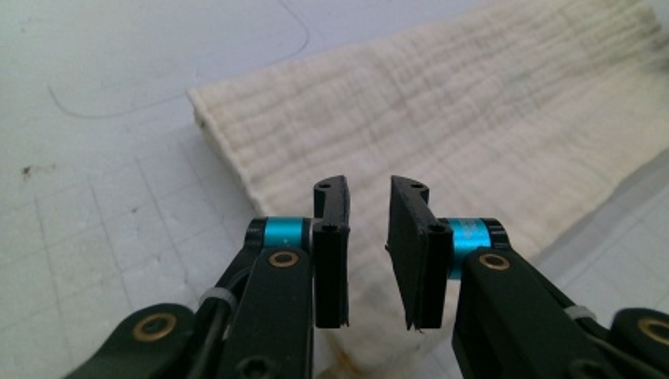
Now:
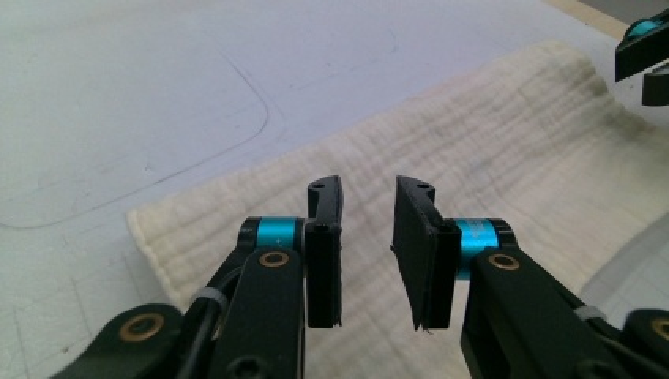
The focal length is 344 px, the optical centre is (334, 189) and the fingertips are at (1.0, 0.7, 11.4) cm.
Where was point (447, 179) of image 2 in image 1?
[485, 85]
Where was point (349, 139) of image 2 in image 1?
[391, 42]
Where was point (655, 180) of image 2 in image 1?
out of view
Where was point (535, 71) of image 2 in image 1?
out of view
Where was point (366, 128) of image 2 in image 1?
[408, 33]
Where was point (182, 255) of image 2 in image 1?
[239, 122]
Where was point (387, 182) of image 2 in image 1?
[427, 82]
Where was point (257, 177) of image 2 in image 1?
[306, 65]
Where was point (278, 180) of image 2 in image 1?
[326, 69]
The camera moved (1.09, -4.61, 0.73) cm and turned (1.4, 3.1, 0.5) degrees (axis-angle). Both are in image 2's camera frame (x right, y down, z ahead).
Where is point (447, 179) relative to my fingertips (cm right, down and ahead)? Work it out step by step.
Match in image 1: (485, 85)
Lens distortion: small
With the camera's turn undone = (485, 85) rotated by (-1.4, -3.1, -0.5) degrees = (461, 95)
Shift in y = 95 − 179 = -84 px
Pixels from centre = 95 − 189 = -94 px
Depth = (focal length × move down − pixels from centre × move ahead) ÷ shift = (344 × (-4.61) − (-94) × 0.73) ÷ (-84) = (-1585.84 − (-68.62)) ÷ (-84) = -1517.22 ÷ (-84) = 18.1 cm
Right of the camera = (x − centre x) × depth ÷ focal length = (447 − 334) × 18.1 ÷ 344 = 5.9 cm
Down from the camera = (y − centre y) × depth ÷ focal length = (179 − 189) × 18.1 ÷ 344 = -0.5 cm
Offset = (right, down, depth) − fingertips = (5.9, -0.5, 18.1) − (1.0, 0.7, 11.4) = (4.9, -1.2, 6.7) cm
Is that point where the fingertips would close? no
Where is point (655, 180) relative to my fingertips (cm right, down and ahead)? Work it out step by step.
Match in image 1: out of view, so can't triangulate
Depth ≈ 21.3 cm
Right of the camera ≈ 20.1 cm
Down from the camera ≈ -0.6 cm
Offset = (right, down, depth) − fingertips = (20.1, -0.6, 21.3) − (1.0, 0.7, 11.4) = (19.1, -1.3, 9.9) cm
Is that point where the fingertips would close? no
